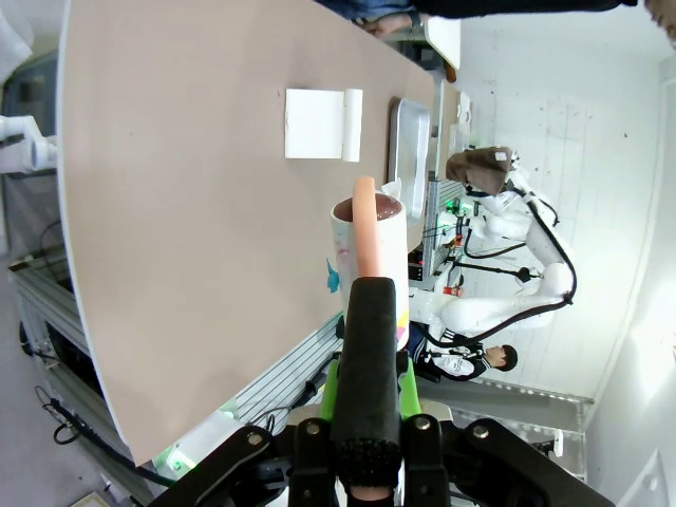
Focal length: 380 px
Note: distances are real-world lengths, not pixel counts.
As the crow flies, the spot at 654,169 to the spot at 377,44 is 359 centimetres.
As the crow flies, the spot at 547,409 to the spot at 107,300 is 450 centimetres.
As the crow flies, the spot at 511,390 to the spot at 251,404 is 404 centimetres.
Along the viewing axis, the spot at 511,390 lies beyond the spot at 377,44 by 322 centimetres.
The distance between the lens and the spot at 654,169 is 275 centimetres.
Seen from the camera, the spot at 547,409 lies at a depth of 364 centimetres.
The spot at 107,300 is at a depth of 33 centimetres.
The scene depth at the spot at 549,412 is 359 centimetres.
